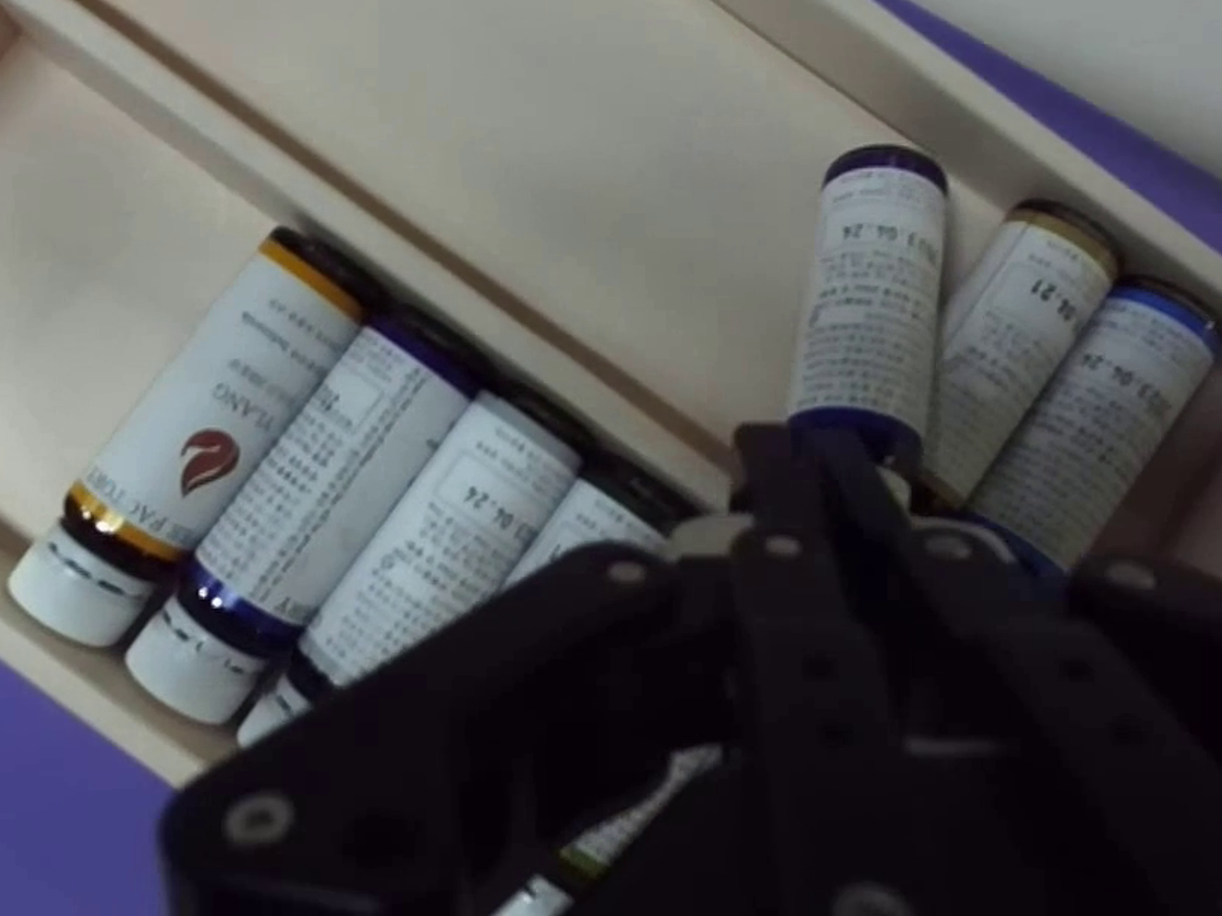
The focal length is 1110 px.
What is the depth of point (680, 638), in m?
0.121
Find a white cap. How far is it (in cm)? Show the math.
Position in the image: (196, 671)
Edges: (143, 631), (243, 702)
Span in pixels = √((243 - 143)² + (702 - 631)²) = 123 px
Actual span ≈ 2.1 cm
Distance = focal length · actual span / span in pixels = 1110 · 2.1 / 123 = 19.0 cm
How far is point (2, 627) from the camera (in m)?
0.182
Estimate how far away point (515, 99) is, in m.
0.223
